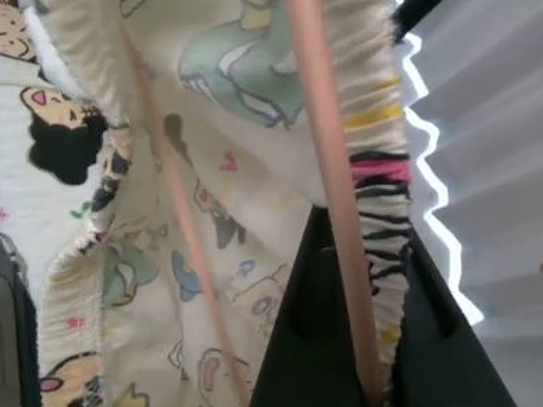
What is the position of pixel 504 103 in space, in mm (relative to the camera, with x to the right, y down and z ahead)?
(626, -270, 1144)

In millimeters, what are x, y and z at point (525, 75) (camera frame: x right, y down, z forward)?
(659, -333, 1099)

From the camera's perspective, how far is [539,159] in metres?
1.031

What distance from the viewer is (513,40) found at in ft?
3.592

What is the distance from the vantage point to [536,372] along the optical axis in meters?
1.001

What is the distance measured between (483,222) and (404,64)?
1.992 feet

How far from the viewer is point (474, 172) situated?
122.7 centimetres

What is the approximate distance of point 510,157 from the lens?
1.114 metres

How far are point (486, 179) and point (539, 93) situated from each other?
25.7 cm

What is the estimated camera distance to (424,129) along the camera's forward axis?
1431 mm

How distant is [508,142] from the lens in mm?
1120

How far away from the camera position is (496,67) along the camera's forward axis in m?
1.161

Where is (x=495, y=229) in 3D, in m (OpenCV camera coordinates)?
(0.599, 0.070, 1.144)

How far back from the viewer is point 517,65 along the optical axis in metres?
1.113
